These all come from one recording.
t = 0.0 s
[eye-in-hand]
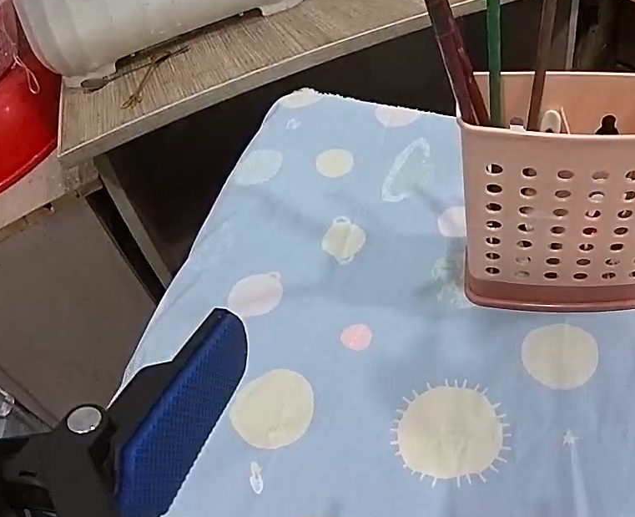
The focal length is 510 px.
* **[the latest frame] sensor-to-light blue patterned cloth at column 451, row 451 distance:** 0.277 m
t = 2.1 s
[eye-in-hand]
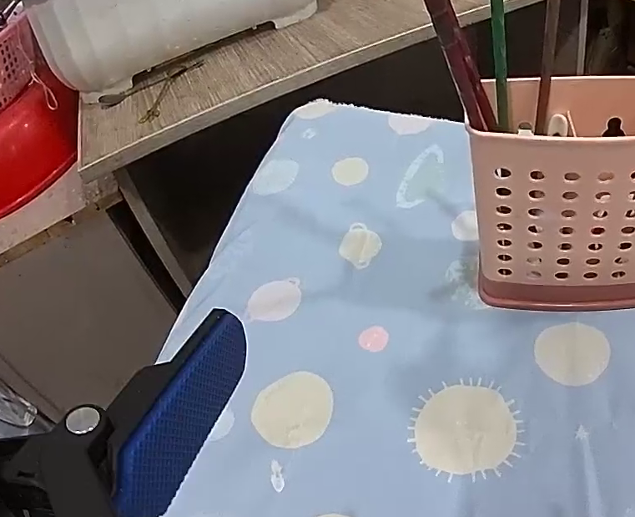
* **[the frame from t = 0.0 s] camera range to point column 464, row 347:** 0.318 m
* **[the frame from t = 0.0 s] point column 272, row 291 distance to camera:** 0.375 m
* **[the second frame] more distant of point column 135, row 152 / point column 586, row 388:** point column 135, row 152
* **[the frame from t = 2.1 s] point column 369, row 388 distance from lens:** 0.323 m
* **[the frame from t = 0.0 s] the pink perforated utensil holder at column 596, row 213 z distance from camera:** 0.254 m
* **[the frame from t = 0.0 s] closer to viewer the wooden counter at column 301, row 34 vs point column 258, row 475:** point column 258, row 475
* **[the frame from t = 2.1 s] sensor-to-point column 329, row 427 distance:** 0.312 m
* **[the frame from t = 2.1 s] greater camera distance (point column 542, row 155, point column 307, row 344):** point column 307, row 344
